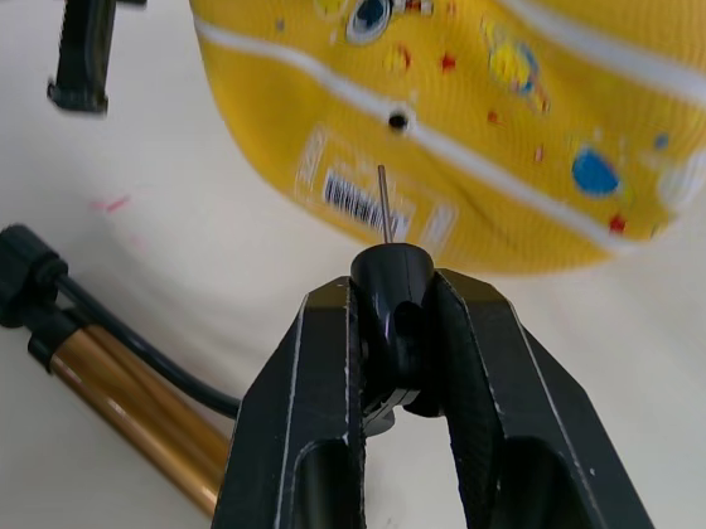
The surface at (198, 331) — depth?
(1) 23 cm
(2) 11 cm
(3) 5 cm
(4) 2 cm
1
Compare the depth of the surface at (148, 431) and the surface at (401, 396). Which is farther?
(1) the surface at (148, 431)
(2) the surface at (401, 396)
1
Tell me the distance between the camera and the surface at (177, 496).
(1) 39 cm
(2) 22 cm
2
the depth at the surface at (290, 58)?
(1) 14 cm
(2) 7 cm
(3) 10 cm
1
Can you tell me which is farther away, the surface at (267, 158) or the surface at (571, 19)?
(1) the surface at (571, 19)
(2) the surface at (267, 158)
2
How far off is the surface at (148, 431) from the surface at (267, 158)?
(1) 7 cm
(2) 12 cm
2
Straight-line distance, the surface at (177, 496) to the surface at (401, 396)?
(1) 51 cm
(2) 18 cm
(3) 26 cm
(4) 36 cm
2
